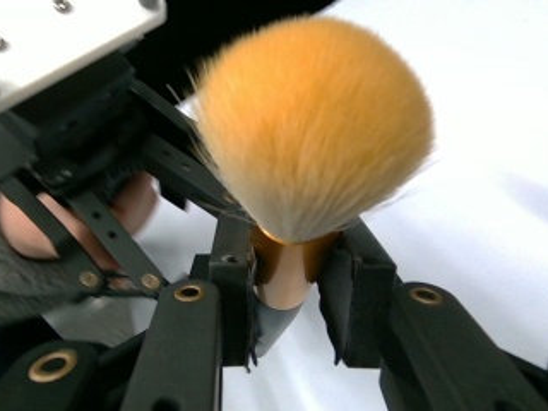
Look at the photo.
Work out how far the tuft near (x=314, y=120) is from the camera's viewpoint. Tell me briefly.
That's 6.1 cm.

Tell me how far into the scene the ferrule near (x=283, y=276) sits, measured from the camera. Tell me briefly.
Depth: 9.2 cm.

which of the surface at (x=303, y=158) and the surface at (x=65, y=129) does the camera see from farther away
Tell me briefly.
That would be the surface at (x=65, y=129).

Can you tell how much farther the camera is from the surface at (x=542, y=360) than from the surface at (x=268, y=285)? Tell me briefly.
The gap is 8.4 cm.

Estimate the distance from the camera to the surface at (x=137, y=274). Tell me briefly.
It's roughly 14.4 cm from the lens.

For the surface at (x=413, y=31) and the surface at (x=220, y=137), whose distance to the camera is larger? Tell me briefly.
The more distant is the surface at (x=413, y=31).

Q: distance between the tuft near (x=314, y=120) and the surface at (x=303, y=158)? Tell me briefly.
0.6 cm

